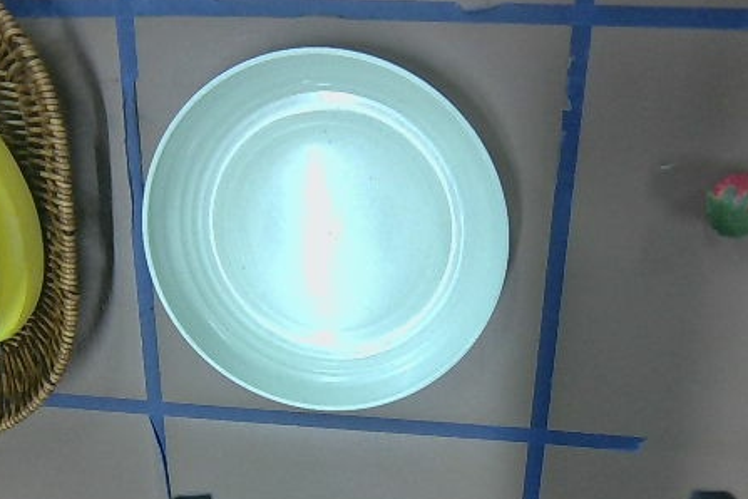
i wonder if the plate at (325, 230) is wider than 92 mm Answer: yes
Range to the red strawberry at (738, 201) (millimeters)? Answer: 385 mm
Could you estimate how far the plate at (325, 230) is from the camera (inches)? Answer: 17.1 in
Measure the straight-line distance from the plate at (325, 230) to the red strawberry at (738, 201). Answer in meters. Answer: 0.214 m
